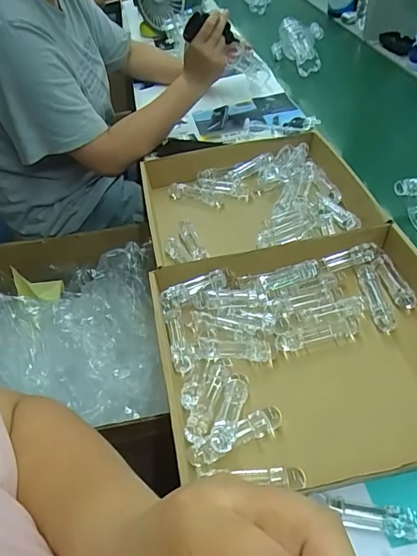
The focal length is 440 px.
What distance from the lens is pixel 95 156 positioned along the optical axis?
0.822 metres

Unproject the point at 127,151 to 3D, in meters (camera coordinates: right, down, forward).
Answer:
(-0.157, -0.242, 0.841)

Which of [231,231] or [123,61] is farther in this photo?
[123,61]

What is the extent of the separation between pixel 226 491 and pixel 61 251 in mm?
779

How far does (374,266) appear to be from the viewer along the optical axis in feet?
1.867

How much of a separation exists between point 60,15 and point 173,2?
0.569m

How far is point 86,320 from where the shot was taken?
2.381 feet

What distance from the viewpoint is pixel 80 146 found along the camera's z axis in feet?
2.630

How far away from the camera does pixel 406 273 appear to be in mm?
552

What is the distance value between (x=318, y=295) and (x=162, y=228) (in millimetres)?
306

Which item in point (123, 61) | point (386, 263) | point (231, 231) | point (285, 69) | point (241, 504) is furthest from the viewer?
point (285, 69)

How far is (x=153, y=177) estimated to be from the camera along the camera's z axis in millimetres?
746

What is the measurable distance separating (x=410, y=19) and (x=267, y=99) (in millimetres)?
617

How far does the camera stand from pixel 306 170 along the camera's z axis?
72.0 cm

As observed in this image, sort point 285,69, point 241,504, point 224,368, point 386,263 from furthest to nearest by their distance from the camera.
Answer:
point 285,69 → point 386,263 → point 224,368 → point 241,504

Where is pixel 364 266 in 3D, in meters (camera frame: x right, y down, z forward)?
(0.198, -0.015, 0.570)

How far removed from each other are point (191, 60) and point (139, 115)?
0.452 feet

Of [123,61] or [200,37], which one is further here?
[123,61]

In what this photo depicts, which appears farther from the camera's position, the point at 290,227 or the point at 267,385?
the point at 290,227

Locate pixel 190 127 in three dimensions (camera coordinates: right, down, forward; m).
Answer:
(-0.039, -0.317, 0.928)

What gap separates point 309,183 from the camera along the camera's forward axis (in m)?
0.704

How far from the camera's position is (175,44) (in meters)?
1.251

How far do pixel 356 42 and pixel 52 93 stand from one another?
95.1cm
